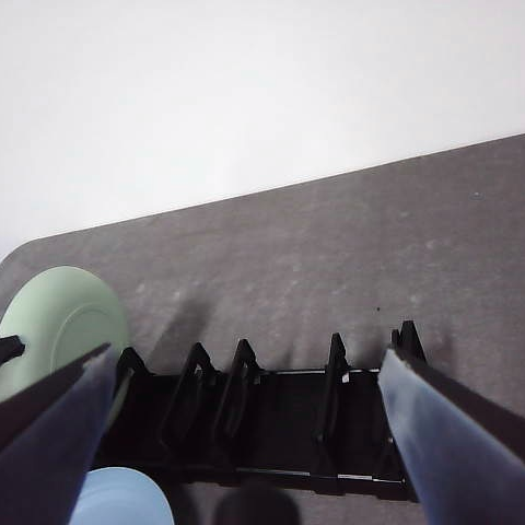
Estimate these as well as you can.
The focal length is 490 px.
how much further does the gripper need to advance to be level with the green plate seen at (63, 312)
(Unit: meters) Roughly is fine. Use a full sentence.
The axial distance from the jaws to the green plate seen at (63, 312) is 0.29 meters.

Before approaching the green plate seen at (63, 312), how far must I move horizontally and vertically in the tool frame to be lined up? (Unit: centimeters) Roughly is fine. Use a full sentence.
The alignment correction needed for the green plate seen at (63, 312) in the gripper's own frame is 17 centimeters to the left and 13 centimeters down.

